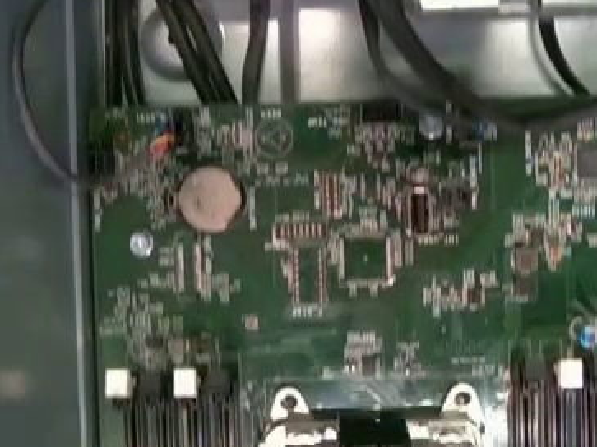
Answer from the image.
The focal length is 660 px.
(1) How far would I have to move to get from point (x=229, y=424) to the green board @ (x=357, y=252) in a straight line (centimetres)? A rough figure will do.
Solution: about 7 cm
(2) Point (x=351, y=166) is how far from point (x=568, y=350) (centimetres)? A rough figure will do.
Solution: about 9 cm
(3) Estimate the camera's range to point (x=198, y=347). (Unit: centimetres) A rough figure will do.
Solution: about 22 cm
